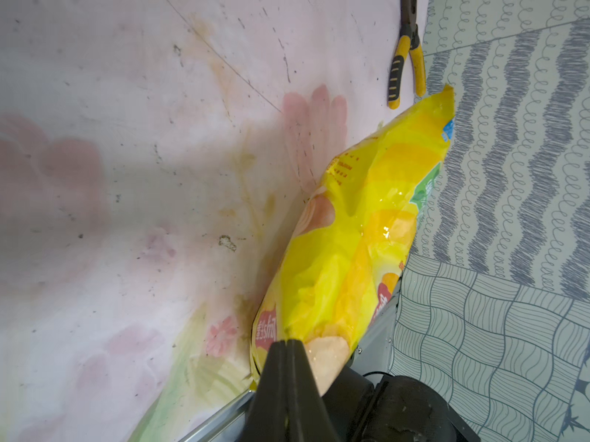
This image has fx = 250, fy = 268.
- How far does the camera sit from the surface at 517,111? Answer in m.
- 0.377 metres from the camera.
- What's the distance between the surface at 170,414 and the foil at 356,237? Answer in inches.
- Roughly 6.6 inches.
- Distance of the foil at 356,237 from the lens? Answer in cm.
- It's about 13.5 centimetres away.
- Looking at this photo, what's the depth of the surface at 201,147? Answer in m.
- Roughly 0.150 metres from the viewpoint.
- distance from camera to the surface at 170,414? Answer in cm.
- Around 16.8 centimetres.
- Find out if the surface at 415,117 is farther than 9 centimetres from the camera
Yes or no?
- Yes.
